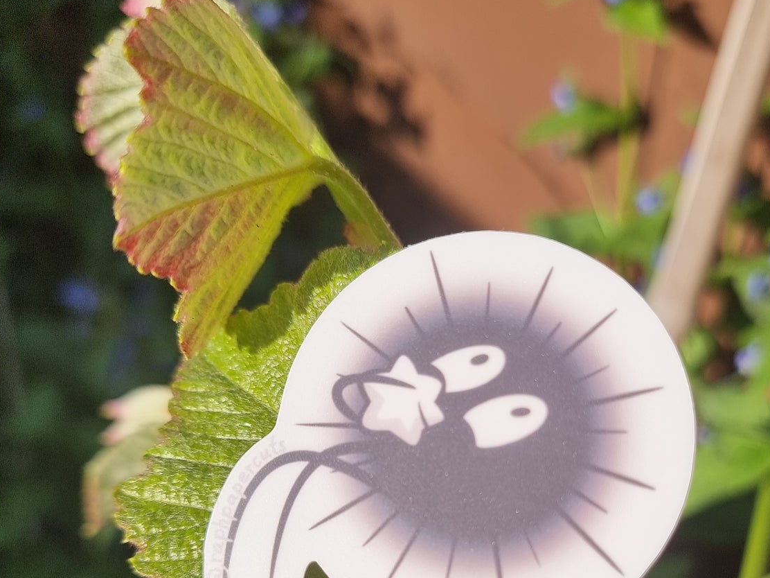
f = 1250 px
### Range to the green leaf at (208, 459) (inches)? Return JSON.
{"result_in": 4.9}

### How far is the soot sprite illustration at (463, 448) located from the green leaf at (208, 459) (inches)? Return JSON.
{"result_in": 1.0}

